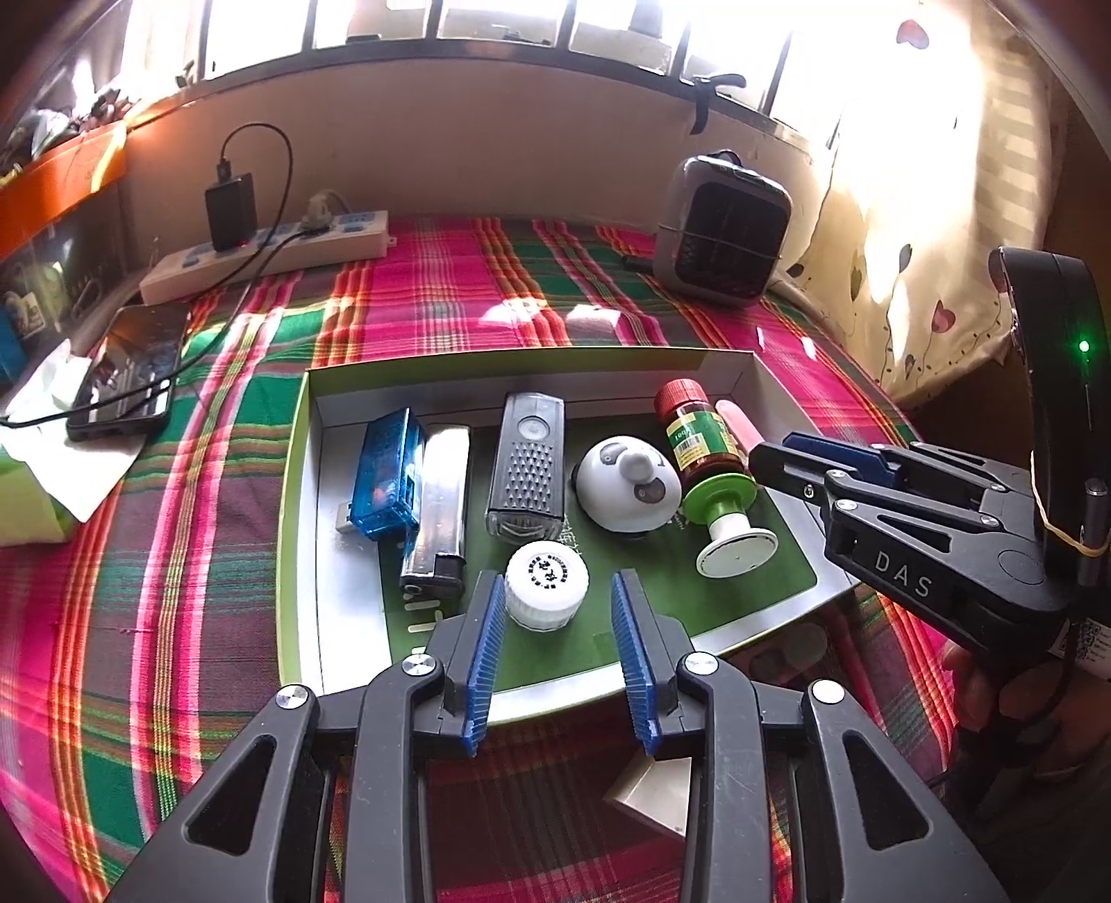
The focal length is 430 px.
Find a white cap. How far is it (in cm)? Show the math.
Pixel: (546, 575)
Edges: (546, 541), (546, 631)
Span in pixels = 631 - 541 = 90 px
Real span ≈ 3.0 cm
Distance from the camera = focal length × real span / span in pixels = 430 × 3.0 / 90 = 14.3 cm
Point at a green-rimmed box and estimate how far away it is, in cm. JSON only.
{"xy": [345, 619], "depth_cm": 13.0}
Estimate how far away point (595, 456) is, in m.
0.18
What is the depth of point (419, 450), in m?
0.17
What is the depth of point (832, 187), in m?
0.39
